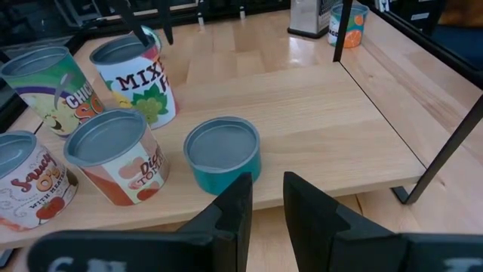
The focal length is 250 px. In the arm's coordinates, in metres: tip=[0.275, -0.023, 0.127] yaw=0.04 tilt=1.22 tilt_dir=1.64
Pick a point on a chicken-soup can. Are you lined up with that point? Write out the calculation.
Chicken-soup can: pixel (45, 86)
Spot straight below the gripper: below the picture
Offset right in the picture ~ -0.205 m
Offset up in the picture ~ 0.141 m
Picture right, in the arm's axes = (cos(yaw), sin(yaw)) = (cos(0.04), sin(0.04)) = (0.999, 0.040)
Picture up, in the arm's axes = (-sin(yaw), cos(yaw)) = (-0.040, 0.999)
Move = offset right * picture right + offset up * picture up = -0.205 * (0.999, 0.040) + 0.141 * (-0.040, 0.999) = (-0.210, 0.133) m
Goal = tip + move = (0.275, -0.023) + (-0.210, 0.133) = (0.065, 0.110) m
Length of the move = sqrt((-0.210)**2 + 0.133**2) = 0.249 m
Lined up (within 0.02 m)? 0.249 >= 0.02, so no
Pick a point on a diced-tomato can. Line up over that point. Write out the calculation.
Diced-tomato can: pixel (117, 158)
Spot straight below the gripper: below the picture
Offset right in the picture ~ -0.104 m
Offset up in the picture ~ 0.053 m
Picture right, in the arm's axes = (cos(yaw), sin(yaw)) = (cos(0.04), sin(0.04)) = (0.999, 0.040)
Picture up, in the arm's axes = (-sin(yaw), cos(yaw)) = (-0.040, 0.999)
Move = offset right * picture right + offset up * picture up = -0.104 * (0.999, 0.040) + 0.053 * (-0.040, 0.999) = (-0.106, 0.049) m
Goal = tip + move = (0.275, -0.023) + (-0.106, 0.049) = (0.169, 0.026) m
Length of the move = sqrt((-0.106)**2 + 0.049**2) = 0.117 m
Already lined up (within 0.02 m)? 0.117 >= 0.02, so no
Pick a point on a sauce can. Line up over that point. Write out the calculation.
Sauce can: pixel (22, 185)
Spot straight below the gripper: below the picture
Offset right in the picture ~ -0.181 m
Offset up in the picture ~ 0.045 m
Picture right, in the arm's axes = (cos(yaw), sin(yaw)) = (cos(0.04), sin(0.04)) = (0.999, 0.040)
Picture up, in the arm's axes = (-sin(yaw), cos(yaw)) = (-0.040, 0.999)
Move = offset right * picture right + offset up * picture up = -0.181 * (0.999, 0.040) + 0.045 * (-0.040, 0.999) = (-0.183, 0.038) m
Goal = tip + move = (0.275, -0.023) + (-0.183, 0.038) = (0.092, 0.015) m
Length of the move = sqrt((-0.183)**2 + 0.038**2) = 0.187 m
Already lined up (within 0.02 m)? 0.187 >= 0.02, so no
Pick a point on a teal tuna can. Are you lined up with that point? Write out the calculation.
Teal tuna can: pixel (223, 154)
Spot straight below the gripper: below the picture
Offset right in the picture ~ -0.033 m
Offset up in the picture ~ 0.076 m
Picture right, in the arm's axes = (cos(yaw), sin(yaw)) = (cos(0.04), sin(0.04)) = (0.999, 0.040)
Picture up, in the arm's axes = (-sin(yaw), cos(yaw)) = (-0.040, 0.999)
Move = offset right * picture right + offset up * picture up = -0.033 * (0.999, 0.040) + 0.076 * (-0.040, 0.999) = (-0.036, 0.075) m
Goal = tip + move = (0.275, -0.023) + (-0.036, 0.075) = (0.239, 0.052) m
Length of the move = sqrt((-0.036)**2 + 0.075**2) = 0.083 m
Lined up (within 0.02 m)? 0.083 >= 0.02, so no
